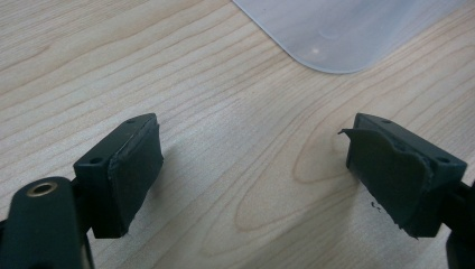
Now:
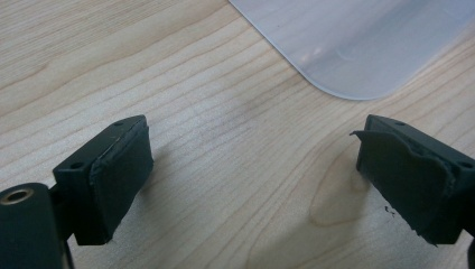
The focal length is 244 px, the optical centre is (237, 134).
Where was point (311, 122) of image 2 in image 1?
[296, 93]
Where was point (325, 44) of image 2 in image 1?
[308, 25]
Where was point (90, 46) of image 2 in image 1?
[89, 29]
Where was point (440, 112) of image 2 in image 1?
[415, 83]
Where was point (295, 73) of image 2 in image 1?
[280, 51]
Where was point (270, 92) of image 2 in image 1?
[258, 67]
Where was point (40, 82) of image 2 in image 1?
[43, 61]
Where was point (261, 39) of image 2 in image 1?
[249, 22]
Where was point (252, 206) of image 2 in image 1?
[241, 167]
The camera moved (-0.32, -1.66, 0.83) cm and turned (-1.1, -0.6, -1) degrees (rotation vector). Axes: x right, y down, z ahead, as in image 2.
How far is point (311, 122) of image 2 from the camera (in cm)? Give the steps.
In image 1: (296, 93)
Lens distortion: small
Without the rotation = (296, 93) rotated by (1.1, 0.6, 1) degrees = (300, 89)
Parallax in y = 89 - 122 = -33 px
Pixels from centre = 89 - 134 = -45 px
Depth = (focal length * move down - pixels from centre * move ahead) / parallax = (244 * (-1.66) - (-45) * 0.83) / (-33) = (-405.04 - (-37.35)) / (-33) = -367.69 / (-33) = 11.1 cm
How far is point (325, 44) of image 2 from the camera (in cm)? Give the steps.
In image 1: (308, 25)
Lens distortion: small
Without the rotation = (308, 25) rotated by (1.1, 0.6, 1) degrees = (313, 20)
Parallax in y = 20 - 44 = -24 px
Pixels from centre = 20 - 134 = -114 px
Depth = (focal length * move down - pixels from centre * move ahead) / parallax = (244 * (-1.66) - (-114) * 0.83) / (-24) = (-405.04 - (-94.62)) / (-24) = -310.42 / (-24) = 12.9 cm
